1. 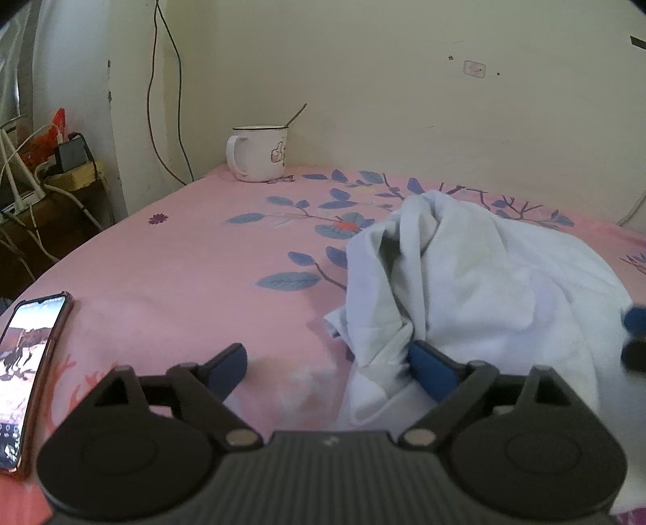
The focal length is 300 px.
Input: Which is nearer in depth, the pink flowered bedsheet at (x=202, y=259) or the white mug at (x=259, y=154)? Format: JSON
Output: {"estimate": "pink flowered bedsheet"}
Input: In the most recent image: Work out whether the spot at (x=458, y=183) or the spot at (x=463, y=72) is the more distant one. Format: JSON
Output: {"estimate": "spot at (x=458, y=183)"}
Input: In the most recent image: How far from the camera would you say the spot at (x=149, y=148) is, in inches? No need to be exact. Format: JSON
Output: {"estimate_in": 19}
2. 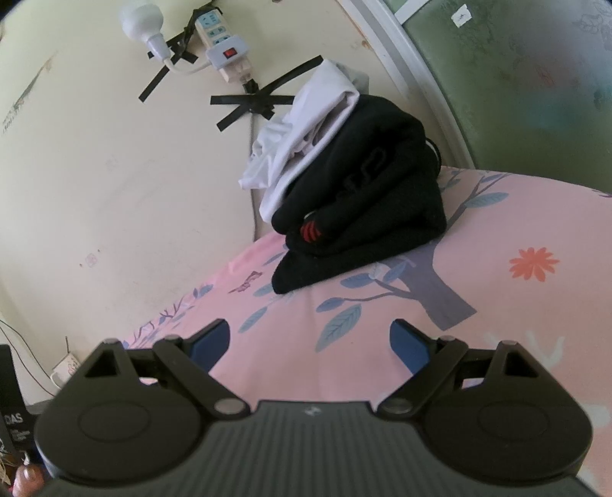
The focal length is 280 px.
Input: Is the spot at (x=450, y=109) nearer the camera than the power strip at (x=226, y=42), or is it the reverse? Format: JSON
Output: {"estimate": "power strip at (x=226, y=42)"}
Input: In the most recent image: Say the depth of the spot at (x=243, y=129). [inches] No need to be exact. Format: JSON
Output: {"estimate_in": 17}
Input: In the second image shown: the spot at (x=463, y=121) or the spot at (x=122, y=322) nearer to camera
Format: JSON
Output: {"estimate": "spot at (x=463, y=121)"}
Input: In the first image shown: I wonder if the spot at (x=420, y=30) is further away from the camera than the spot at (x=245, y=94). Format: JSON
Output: {"estimate": false}
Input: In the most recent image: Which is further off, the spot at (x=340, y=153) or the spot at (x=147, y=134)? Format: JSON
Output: {"estimate": "spot at (x=147, y=134)"}
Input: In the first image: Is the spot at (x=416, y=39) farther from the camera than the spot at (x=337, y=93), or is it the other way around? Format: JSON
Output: {"estimate": "spot at (x=337, y=93)"}
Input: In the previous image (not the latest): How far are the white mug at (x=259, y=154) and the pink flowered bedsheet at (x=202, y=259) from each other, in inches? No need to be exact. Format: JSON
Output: {"estimate_in": 10}
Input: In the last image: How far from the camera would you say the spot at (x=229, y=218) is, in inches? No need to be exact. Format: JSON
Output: {"estimate_in": 19}
